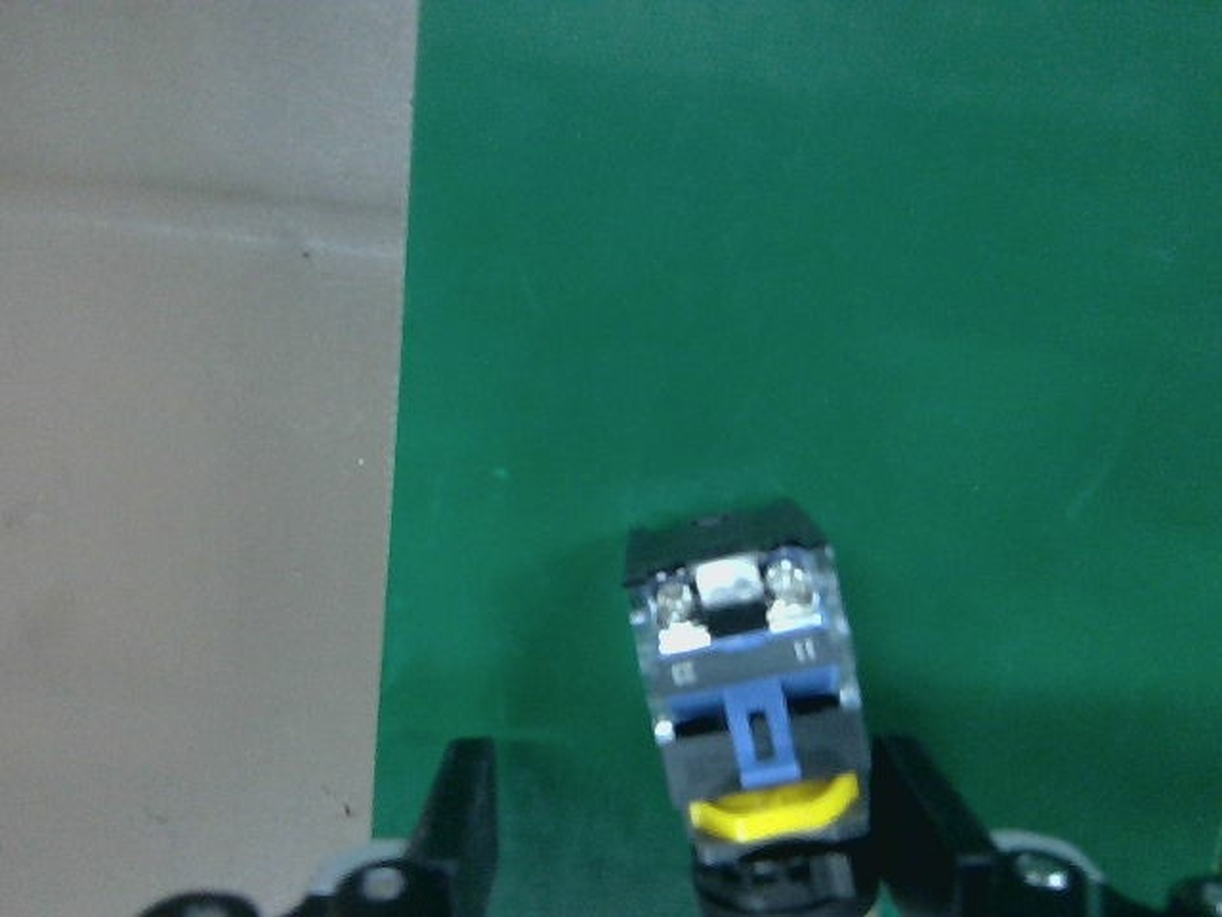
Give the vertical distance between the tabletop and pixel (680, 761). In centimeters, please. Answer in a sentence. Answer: Pixel (680, 761) is 2.0 cm above the tabletop.
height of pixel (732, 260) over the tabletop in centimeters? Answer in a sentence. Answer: Pixel (732, 260) is 0.0 cm above the tabletop.
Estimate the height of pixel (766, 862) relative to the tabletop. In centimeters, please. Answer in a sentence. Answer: Pixel (766, 862) is 2.0 cm above the tabletop.
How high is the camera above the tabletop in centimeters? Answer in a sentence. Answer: The camera is 14.4 cm above the tabletop.
